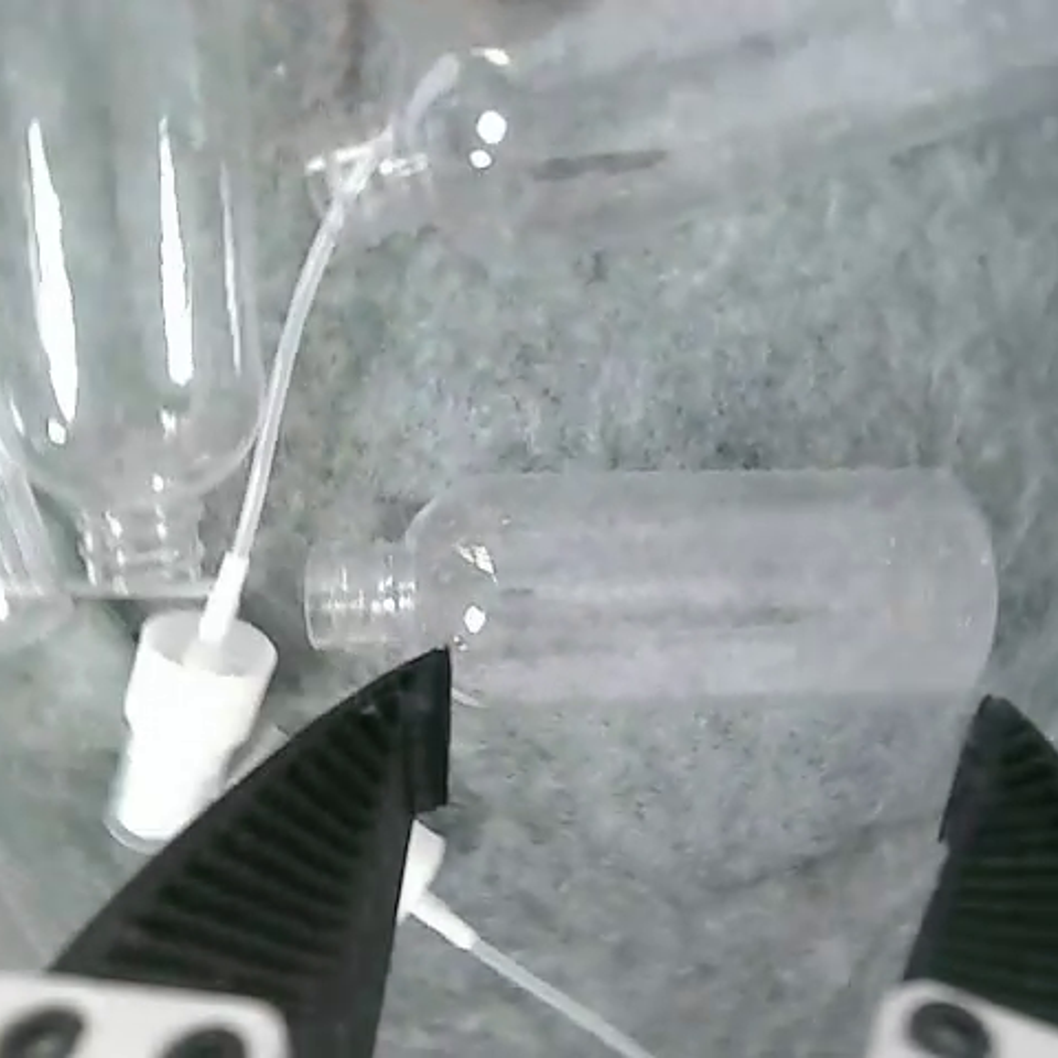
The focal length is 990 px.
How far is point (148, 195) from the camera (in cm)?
17.0
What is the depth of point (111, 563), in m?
0.184
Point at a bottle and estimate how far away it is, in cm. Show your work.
Location: (814, 583)
Opposite edges: (304, 593), (994, 579)
Size in the image = √((994 - 304)² + (593 - 579)²) = 690 px
Actual size ≈ 13.6 cm
Distance = focal length · actual size / size in the image = 990 · 13.6 / 690 = 19.5 cm
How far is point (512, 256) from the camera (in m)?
0.178
